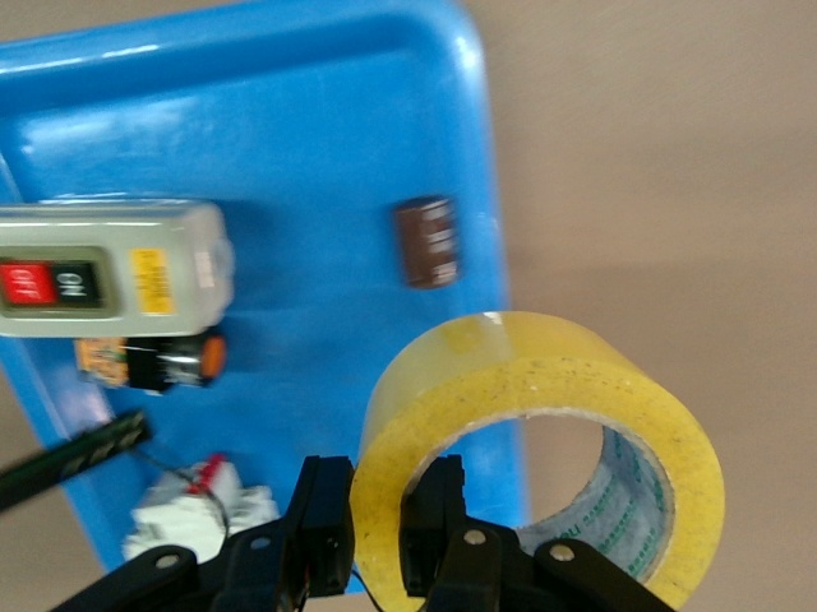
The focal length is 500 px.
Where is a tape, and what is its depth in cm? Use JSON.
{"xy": [541, 427], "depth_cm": 31.0}
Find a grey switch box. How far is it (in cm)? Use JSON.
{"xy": [109, 270], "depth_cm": 21.3}
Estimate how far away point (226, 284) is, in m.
0.257
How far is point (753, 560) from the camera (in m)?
0.355
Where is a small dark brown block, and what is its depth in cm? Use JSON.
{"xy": [425, 240], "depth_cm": 23.7}
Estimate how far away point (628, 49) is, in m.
0.234
